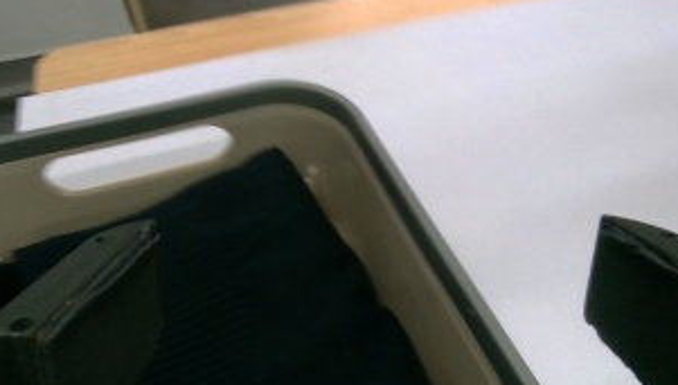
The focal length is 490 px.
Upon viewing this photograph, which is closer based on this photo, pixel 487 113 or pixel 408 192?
pixel 408 192

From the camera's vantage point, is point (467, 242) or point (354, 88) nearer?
point (467, 242)

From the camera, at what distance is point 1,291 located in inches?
7.63

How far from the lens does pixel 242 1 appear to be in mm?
1627

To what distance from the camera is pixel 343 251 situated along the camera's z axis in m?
0.23

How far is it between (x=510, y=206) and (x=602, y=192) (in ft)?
0.20

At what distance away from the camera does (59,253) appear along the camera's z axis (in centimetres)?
20.4

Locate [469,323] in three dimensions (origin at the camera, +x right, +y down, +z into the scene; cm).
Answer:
(4.2, 4.3, 15.8)

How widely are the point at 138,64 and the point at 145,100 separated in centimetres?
8.3

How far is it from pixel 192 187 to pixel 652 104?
0.34 meters

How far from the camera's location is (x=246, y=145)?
24.2cm

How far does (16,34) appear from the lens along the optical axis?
1236 mm

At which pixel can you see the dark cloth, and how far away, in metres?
(262, 336), 0.194 metres

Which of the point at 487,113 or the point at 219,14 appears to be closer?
the point at 487,113

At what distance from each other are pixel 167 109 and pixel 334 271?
103 mm

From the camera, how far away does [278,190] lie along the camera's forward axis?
0.23 meters

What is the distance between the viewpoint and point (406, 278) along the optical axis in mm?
198

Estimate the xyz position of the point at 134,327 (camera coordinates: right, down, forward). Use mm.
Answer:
(-34, 23, 79)
